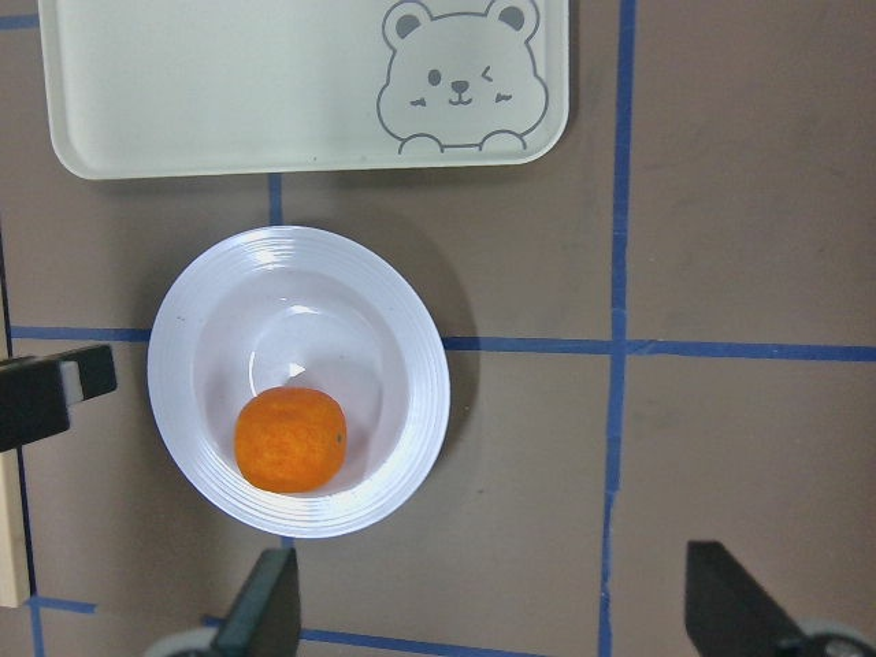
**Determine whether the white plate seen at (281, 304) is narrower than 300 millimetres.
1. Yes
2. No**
1

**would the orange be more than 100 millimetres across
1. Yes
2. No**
2

